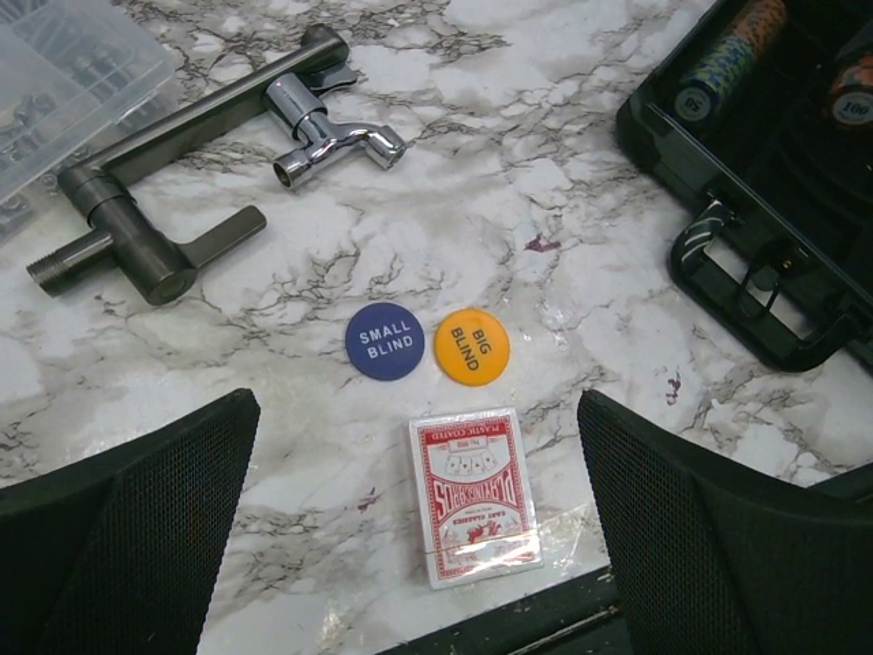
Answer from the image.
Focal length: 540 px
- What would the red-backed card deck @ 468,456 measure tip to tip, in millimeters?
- roughly 88 mm
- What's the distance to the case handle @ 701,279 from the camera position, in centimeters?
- roughly 37.6 cm
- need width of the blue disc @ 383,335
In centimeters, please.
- roughly 4.8 cm
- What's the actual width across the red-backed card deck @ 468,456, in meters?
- roughly 0.063 m
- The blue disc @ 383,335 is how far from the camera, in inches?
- roughly 12.7 in
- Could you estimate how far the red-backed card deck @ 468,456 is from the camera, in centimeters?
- roughly 30.0 cm
